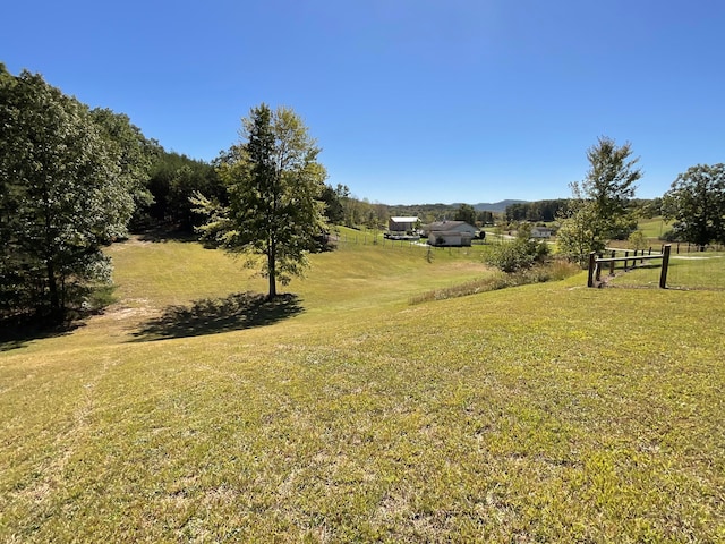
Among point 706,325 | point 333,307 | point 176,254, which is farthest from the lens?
point 176,254

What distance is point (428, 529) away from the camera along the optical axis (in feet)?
10.2

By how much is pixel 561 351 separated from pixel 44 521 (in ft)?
24.5

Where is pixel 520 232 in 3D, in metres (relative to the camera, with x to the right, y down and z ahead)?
(12.64, -3.13, 28.56)

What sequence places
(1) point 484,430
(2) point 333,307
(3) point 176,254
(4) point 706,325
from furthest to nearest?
(3) point 176,254
(2) point 333,307
(4) point 706,325
(1) point 484,430

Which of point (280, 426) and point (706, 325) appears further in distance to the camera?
point (706, 325)

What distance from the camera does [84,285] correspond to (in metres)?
20.2

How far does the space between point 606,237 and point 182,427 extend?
27.3m

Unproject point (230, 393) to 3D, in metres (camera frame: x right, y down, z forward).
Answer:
(-2.25, 2.08, 6.10)

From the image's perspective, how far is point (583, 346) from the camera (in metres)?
6.62

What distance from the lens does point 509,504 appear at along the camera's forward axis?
328 cm

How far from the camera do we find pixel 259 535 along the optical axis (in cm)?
320

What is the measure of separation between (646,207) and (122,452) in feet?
97.5

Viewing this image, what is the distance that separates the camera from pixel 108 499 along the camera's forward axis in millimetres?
3797

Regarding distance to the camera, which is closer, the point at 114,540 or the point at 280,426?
the point at 114,540

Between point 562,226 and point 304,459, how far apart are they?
27.4 m

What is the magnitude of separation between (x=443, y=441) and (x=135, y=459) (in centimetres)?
379

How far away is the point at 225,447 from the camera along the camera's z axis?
450cm

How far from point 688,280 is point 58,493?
1623cm

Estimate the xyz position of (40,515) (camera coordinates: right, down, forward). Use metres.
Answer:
(-3.33, 2.51, 3.69)

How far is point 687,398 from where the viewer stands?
462 cm

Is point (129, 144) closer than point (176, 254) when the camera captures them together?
No

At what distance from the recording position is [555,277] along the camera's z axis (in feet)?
54.2
